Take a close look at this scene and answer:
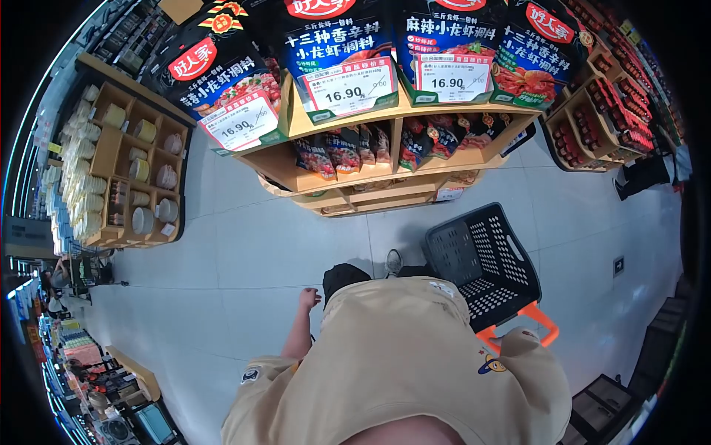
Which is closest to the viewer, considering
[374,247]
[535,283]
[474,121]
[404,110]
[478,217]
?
[404,110]

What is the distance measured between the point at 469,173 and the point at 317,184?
2.233 feet

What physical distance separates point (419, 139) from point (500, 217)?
0.599 meters

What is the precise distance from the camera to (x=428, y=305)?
346mm

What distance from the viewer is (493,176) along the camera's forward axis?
155.0cm

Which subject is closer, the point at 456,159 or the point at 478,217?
the point at 456,159

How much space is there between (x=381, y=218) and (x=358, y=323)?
1.139 m

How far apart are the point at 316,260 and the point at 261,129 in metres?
1.109

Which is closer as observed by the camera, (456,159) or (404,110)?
(404,110)

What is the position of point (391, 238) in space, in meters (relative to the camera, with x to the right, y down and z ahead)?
(0.248, 0.044, 1.430)

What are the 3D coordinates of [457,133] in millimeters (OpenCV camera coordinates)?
(290, -270, 539)

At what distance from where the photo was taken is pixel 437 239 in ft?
4.317

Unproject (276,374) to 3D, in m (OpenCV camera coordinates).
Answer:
(-0.102, 0.192, 0.250)

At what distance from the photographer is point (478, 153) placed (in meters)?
0.697

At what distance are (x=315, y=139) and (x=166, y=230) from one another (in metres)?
1.953

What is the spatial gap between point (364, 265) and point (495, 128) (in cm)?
110.0

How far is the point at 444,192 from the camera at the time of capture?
40.56 inches

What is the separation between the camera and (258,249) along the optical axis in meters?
1.508

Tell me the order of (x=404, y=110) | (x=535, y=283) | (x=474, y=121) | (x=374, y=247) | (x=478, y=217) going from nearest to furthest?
1. (x=404, y=110)
2. (x=474, y=121)
3. (x=535, y=283)
4. (x=478, y=217)
5. (x=374, y=247)

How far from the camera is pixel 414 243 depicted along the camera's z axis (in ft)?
4.530

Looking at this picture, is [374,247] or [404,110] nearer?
[404,110]

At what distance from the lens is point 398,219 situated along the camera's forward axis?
145.8 centimetres

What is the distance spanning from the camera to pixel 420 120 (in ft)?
1.588
